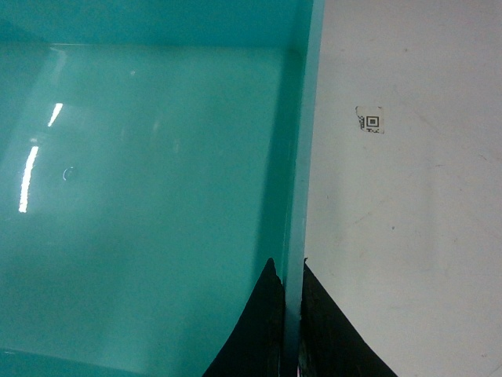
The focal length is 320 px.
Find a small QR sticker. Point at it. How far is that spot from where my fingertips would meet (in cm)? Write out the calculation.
Where the fingertips would meet: at (284, 266), depth ≈ 10.1 cm
Small QR sticker: at (370, 117), depth ≈ 20.8 cm
Ahead = object depth − fingertip depth = 20.8 − 10.1 = 10.7 cm
Right of the fingertips ≈ 6.7 cm
Down from the fingertips ≈ -7.5 cm
Straight-line distance = √(ahead² + right² + down²) = √(10.7² + 6.7² + (-7.5)²) = 14.7 cm
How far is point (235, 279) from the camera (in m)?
0.18
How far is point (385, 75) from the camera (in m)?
0.22
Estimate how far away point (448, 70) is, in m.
0.21
